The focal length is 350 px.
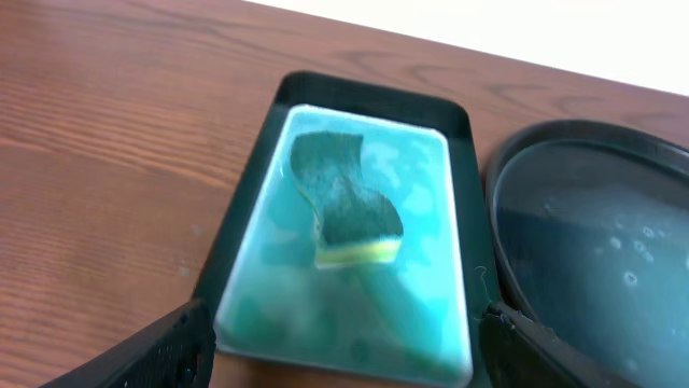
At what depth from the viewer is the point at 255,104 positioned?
37.3 cm

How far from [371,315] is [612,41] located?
0.530 meters

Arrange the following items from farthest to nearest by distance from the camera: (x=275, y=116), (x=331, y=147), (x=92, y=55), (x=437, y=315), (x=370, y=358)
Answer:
(x=92, y=55)
(x=275, y=116)
(x=331, y=147)
(x=437, y=315)
(x=370, y=358)

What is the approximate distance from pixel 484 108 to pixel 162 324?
0.432 metres

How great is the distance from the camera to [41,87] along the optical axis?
1.117 feet

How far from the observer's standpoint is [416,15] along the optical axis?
19.53 inches

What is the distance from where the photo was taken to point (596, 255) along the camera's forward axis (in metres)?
0.303

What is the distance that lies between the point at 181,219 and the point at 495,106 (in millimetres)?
378

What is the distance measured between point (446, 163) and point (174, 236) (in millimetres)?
253

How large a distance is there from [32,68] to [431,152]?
41.9 cm

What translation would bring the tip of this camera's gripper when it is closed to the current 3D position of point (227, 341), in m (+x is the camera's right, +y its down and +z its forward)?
(-0.074, 0.057, 0.121)

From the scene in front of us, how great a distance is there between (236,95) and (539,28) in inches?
16.82

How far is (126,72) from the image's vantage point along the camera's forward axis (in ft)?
1.229

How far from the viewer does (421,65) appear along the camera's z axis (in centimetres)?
47.1

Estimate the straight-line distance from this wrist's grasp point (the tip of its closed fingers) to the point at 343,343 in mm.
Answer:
146

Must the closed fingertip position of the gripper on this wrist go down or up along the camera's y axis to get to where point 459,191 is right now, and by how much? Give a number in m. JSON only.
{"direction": "up", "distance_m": 0.037}

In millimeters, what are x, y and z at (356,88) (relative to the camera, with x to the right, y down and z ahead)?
(10, -108, 356)

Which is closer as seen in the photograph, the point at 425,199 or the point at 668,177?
the point at 425,199

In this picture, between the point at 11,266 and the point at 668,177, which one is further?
the point at 668,177

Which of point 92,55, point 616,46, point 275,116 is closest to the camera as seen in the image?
point 275,116

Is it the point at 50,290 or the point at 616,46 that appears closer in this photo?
the point at 50,290

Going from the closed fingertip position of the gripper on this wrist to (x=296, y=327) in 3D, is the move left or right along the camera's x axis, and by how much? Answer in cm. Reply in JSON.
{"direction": "left", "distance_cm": 3.2}

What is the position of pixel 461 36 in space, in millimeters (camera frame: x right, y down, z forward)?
(167, -233, 510)

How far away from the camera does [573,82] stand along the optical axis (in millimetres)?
506

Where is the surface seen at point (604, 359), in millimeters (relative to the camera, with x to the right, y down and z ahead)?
(183, 117, 246)

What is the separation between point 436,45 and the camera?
1.682ft

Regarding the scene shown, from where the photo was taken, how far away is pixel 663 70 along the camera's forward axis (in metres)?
0.513
